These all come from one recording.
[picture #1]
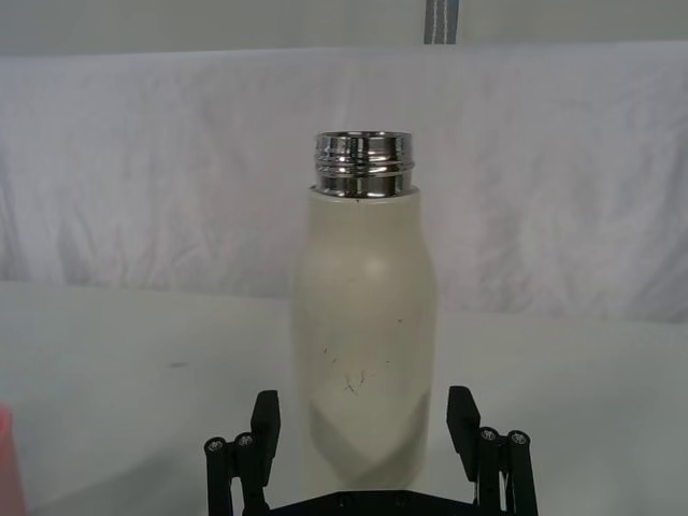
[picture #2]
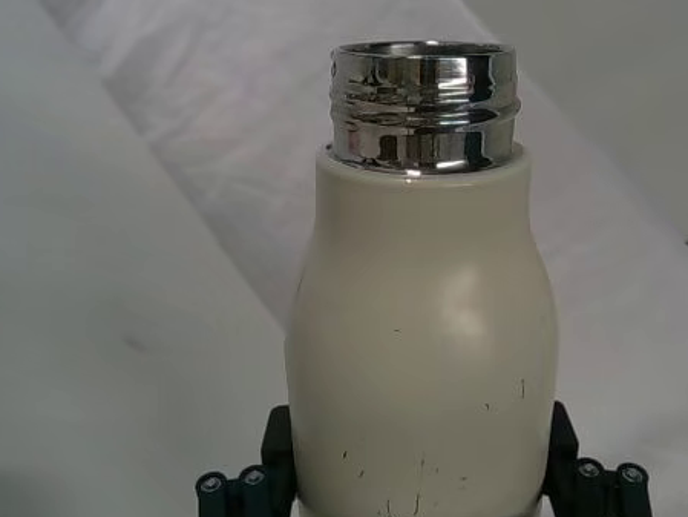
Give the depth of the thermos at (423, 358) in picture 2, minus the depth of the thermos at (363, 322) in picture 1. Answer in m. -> -0.035
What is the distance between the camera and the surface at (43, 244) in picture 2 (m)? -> 0.416
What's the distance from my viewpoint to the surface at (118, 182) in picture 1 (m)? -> 0.608
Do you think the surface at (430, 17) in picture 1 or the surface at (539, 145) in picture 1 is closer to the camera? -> surface at (539, 145) in picture 1
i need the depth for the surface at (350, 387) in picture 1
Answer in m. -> 0.172
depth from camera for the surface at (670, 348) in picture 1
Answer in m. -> 0.439
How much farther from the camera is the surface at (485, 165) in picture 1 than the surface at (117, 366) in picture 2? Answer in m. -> 0.131
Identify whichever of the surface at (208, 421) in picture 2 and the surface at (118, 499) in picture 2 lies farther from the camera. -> surface at (208, 421) in picture 2
